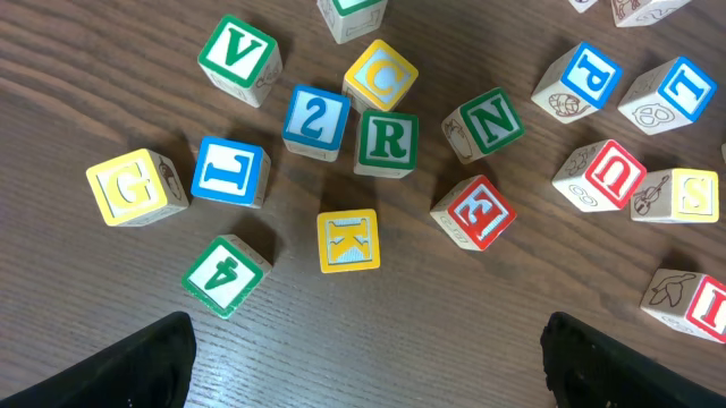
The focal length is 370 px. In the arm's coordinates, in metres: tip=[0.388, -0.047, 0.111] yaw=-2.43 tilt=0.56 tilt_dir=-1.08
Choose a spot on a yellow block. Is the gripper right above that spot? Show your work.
Yellow block: pixel (348, 249)
Spot straight below the gripper: (334, 281)
Gap right in the picture ≈ 0.005 m
Gap up in the picture ≈ 0.020 m
Picture right, in the arm's axes = (cos(yaw), sin(yaw)) = (cos(-2.43), sin(-2.43)) = (-0.757, -0.653)
Picture up, in the arm's axes = (-sin(yaw), cos(yaw)) = (0.653, -0.757)
Move = gap right × picture right + gap up × picture up = 0.005 × (-0.757, -0.653) + 0.020 × (0.653, -0.757) = (0.009, -0.018) m
New position = tip + move = (0.388, -0.047) + (0.009, -0.018) = (0.397, -0.065) m
Length of the move = √(0.009² + (-0.018)²) = 0.02012 m
Lined up (within 0.02 m)? 0.02012 ≥ 0.02, so no
